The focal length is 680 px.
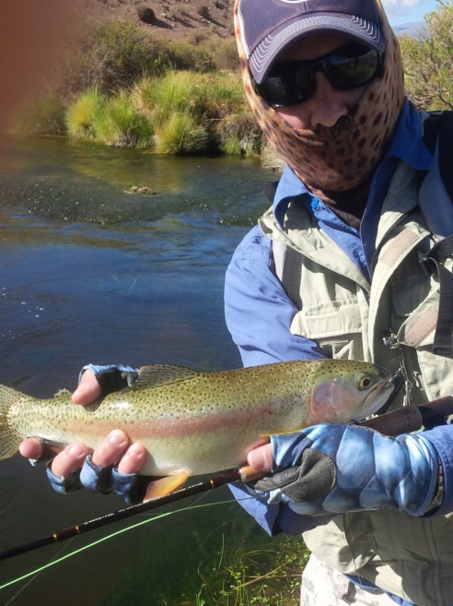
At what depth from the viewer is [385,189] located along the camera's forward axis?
2498 millimetres

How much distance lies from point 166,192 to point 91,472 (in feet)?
43.3

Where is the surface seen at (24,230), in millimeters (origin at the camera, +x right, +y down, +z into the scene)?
(-3514, -1261, 12166)

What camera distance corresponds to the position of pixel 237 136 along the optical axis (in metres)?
21.1

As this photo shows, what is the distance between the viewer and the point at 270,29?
2474 mm

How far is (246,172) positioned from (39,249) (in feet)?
26.4

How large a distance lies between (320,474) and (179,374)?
1.12 m

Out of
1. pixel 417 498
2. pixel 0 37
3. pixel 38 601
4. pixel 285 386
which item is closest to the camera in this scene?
pixel 0 37

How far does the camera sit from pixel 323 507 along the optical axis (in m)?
2.02

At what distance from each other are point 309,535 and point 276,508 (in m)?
0.17

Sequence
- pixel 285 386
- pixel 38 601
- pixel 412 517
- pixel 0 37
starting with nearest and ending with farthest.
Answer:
pixel 0 37, pixel 412 517, pixel 285 386, pixel 38 601

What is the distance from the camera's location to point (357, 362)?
255 cm

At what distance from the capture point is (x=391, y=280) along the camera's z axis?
239 cm

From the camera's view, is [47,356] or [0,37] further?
[47,356]

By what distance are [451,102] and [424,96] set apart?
2.01ft

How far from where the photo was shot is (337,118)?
2448 mm

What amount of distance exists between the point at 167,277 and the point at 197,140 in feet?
37.3

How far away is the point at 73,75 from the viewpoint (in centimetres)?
2233

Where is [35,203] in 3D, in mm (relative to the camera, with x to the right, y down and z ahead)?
(-3812, -1982, 13972)

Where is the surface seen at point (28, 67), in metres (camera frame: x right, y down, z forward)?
(-0.21, -0.25, 0.74)

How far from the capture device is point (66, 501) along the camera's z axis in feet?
18.8

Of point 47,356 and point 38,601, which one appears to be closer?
point 38,601
